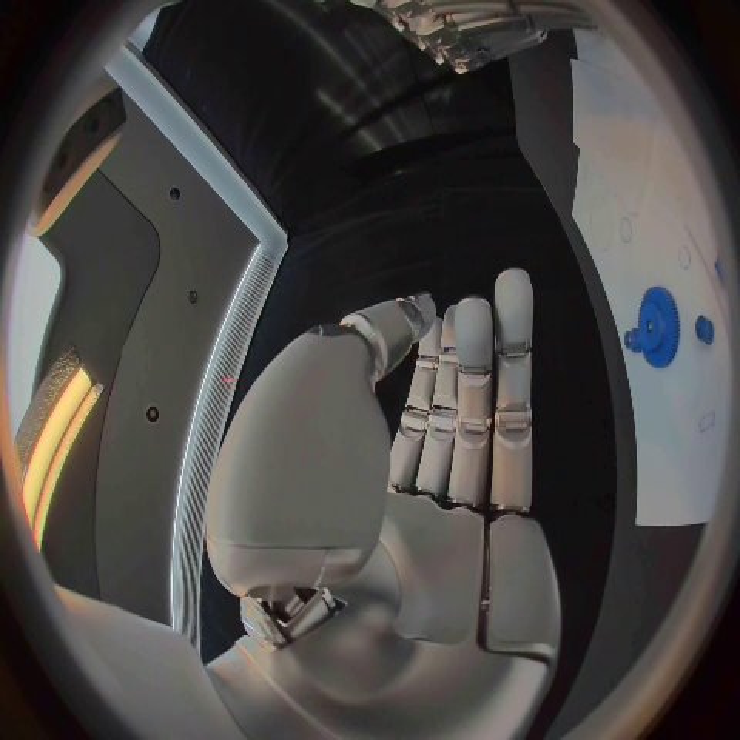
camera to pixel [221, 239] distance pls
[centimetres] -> 126.7 cm or so.
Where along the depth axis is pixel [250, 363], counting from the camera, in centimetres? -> I'd say 143.8 cm.
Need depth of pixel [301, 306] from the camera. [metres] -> Approximately 1.325 m.
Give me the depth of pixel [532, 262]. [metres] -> It's roughly 0.689 m from the lens.
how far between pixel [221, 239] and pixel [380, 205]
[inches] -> roughly 48.9 in
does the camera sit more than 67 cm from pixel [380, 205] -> Yes
